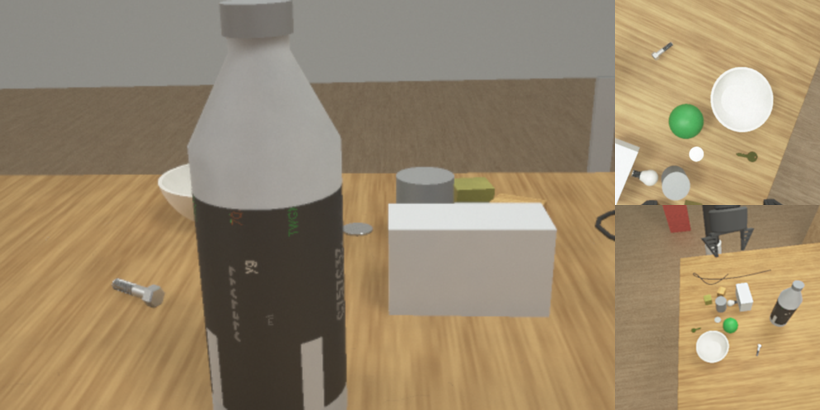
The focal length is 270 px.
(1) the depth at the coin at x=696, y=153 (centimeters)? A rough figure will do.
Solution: 46
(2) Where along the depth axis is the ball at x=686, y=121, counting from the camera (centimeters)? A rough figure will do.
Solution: 40
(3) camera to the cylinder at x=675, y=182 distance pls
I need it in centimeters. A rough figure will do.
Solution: 40
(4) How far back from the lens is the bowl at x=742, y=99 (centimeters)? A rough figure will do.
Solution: 48
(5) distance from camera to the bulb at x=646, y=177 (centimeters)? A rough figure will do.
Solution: 42
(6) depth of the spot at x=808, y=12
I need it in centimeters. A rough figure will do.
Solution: 52
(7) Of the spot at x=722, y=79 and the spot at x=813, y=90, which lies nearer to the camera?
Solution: spot at x=722, y=79
